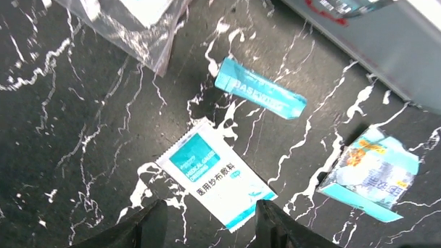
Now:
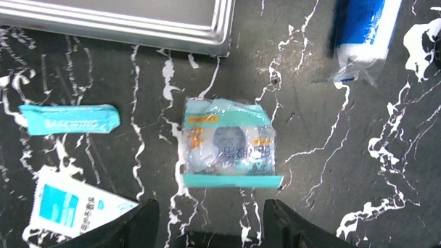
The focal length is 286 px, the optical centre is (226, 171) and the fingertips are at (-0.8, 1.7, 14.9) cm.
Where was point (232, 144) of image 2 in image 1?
[379, 176]
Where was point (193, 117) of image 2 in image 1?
[364, 141]
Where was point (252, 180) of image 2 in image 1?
[375, 209]
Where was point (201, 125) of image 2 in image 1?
[367, 151]
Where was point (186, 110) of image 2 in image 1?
[363, 133]
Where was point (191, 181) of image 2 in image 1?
[330, 190]
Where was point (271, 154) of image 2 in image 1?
[398, 195]
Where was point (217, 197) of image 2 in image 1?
[331, 209]
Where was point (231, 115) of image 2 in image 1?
[396, 155]
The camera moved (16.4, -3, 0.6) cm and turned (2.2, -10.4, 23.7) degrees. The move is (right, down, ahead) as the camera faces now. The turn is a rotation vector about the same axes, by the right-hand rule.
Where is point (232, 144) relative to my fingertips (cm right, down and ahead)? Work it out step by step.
Match in image 1: (379, 176)
Lens distortion: small
Without the rotation = (379, 176) rotated by (-2.2, 10.4, -23.7) degrees = (441, 107)
Shift in x = 441 - 232 = 209 px
Pixels from centre = 441 - 226 = 215 px
Depth = (focal length * move right - pixels from centre * move ahead) / shift = (286 * 16.4 - 215 * 0.6) / 209 = (4690.4 - 129) / 209 = 4561.4 / 209 = 21.8 cm
Right of the camera = (x - centre x) * depth / focal length = (232 - 226) * 21.8 / 286 = 0.5 cm
Down from the camera = (y - centre y) * depth / focal length = (144 - 171) * 21.8 / 286 = -2.1 cm
Offset = (right, down, depth) - fingertips = (0.5, -2.1, 21.8) - (-0.8, 1.7, 14.9) = (1.3, -3.8, 6.9) cm
Would closing now pinch that exact spot? no
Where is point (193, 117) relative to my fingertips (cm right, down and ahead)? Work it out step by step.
Match in image 1: (364, 141)
Lens distortion: small
Without the rotation = (364, 141) rotated by (-2.2, 10.4, -23.7) degrees = (407, 80)
Shift in x = 407 - 193 = 214 px
Pixels from centre = 407 - 226 = 181 px
Depth = (focal length * move right - pixels from centre * move ahead) / shift = (286 * 16.4 - 181 * 0.6) / 214 = (4690.4 - 108.6) / 214 = 4581.8 / 214 = 21.4 cm
Right of the camera = (x - centre x) * depth / focal length = (193 - 226) * 21.4 / 286 = -2.5 cm
Down from the camera = (y - centre y) * depth / focal length = (117 - 171) * 21.4 / 286 = -4.0 cm
Offset = (right, down, depth) - fingertips = (-2.5, -4.0, 21.4) - (-0.8, 1.7, 14.9) = (-1.7, -5.7, 6.5) cm
Would closing now pinch that exact spot? no
